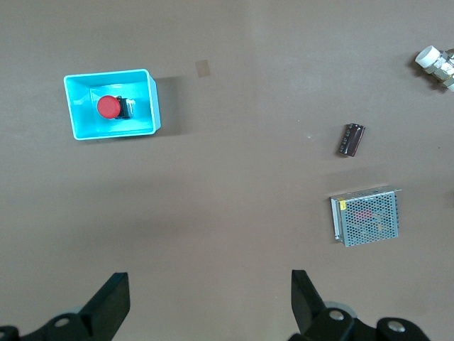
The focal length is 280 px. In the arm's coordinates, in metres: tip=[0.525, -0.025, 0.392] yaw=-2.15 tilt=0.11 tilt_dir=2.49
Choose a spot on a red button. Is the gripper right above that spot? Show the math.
Red button: pixel (109, 108)
Going straight down, the gripper lands at: (225, 165)
Offset right in the picture ~ -0.192 m
Offset up in the picture ~ 0.115 m
Picture right, in the arm's axes = (cos(yaw), sin(yaw)) = (cos(-2.15), sin(-2.15)) = (-0.547, -0.837)
Picture up, in the arm's axes = (-sin(yaw), cos(yaw)) = (0.837, -0.547)
Move = offset right * picture right + offset up * picture up = -0.192 * (-0.547, -0.837) + 0.115 * (0.837, -0.547) = (0.201, 0.098) m
New position = tip + move = (0.525, -0.025) + (0.201, 0.098) = (0.726, 0.073) m
Length of the move = sqrt(0.201**2 + 0.098**2) = 0.224 m
Lined up (within 0.02 m)? 0.224 >= 0.02, so no
